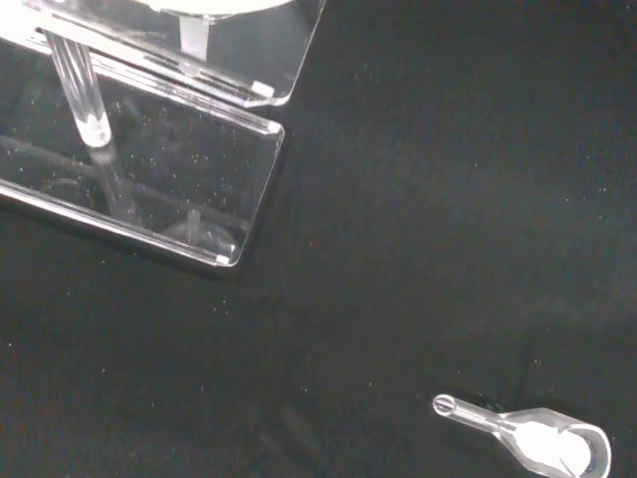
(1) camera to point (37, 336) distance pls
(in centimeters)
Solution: Close to 31.7 cm.
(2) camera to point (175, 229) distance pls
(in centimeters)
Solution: Close to 34.6 cm.
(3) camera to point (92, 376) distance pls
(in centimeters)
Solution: Close to 31.7 cm.
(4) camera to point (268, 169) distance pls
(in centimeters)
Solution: Close to 36.7 cm.
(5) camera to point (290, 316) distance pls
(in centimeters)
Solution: Close to 34.6 cm.
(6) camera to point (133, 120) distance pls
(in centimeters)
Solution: Close to 35.9 cm.
